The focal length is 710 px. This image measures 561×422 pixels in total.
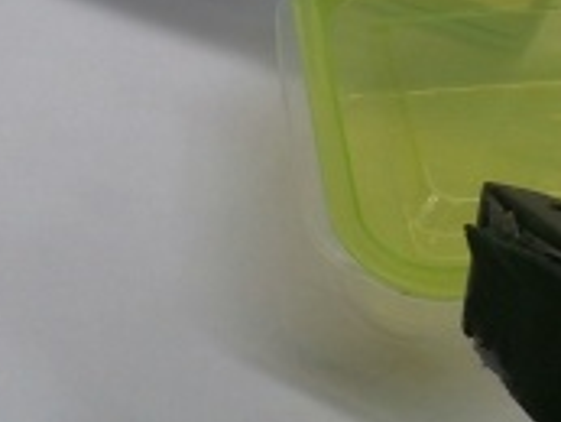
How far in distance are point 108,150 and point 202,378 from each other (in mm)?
84

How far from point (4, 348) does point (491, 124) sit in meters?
0.168

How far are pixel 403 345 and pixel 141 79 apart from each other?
0.127m

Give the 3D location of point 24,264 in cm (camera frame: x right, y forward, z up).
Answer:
(-7.8, 20.6, -1.6)

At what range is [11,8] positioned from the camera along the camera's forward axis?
0.868 ft

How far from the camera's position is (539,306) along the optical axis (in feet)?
0.299

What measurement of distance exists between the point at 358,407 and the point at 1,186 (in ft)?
0.423

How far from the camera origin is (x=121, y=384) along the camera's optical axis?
190mm

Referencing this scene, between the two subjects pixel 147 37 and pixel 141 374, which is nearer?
pixel 141 374

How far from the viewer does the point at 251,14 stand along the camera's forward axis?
267 mm

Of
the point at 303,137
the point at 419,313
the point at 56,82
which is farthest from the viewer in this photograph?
the point at 56,82

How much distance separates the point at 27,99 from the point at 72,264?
71 millimetres

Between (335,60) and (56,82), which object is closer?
(335,60)

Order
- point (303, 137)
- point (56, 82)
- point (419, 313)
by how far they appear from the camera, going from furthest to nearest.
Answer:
point (56, 82), point (419, 313), point (303, 137)

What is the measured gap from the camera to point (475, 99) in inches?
9.74

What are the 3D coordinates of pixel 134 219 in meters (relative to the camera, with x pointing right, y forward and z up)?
(-0.046, 0.218, -0.003)

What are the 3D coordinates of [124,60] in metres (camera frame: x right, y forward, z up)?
(-0.057, 0.253, 0.056)

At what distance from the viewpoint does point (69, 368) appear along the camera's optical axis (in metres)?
0.191

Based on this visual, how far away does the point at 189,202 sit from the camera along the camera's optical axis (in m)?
0.222

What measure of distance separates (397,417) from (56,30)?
181 mm

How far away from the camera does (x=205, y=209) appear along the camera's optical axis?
221mm

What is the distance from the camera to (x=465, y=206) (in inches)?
8.90
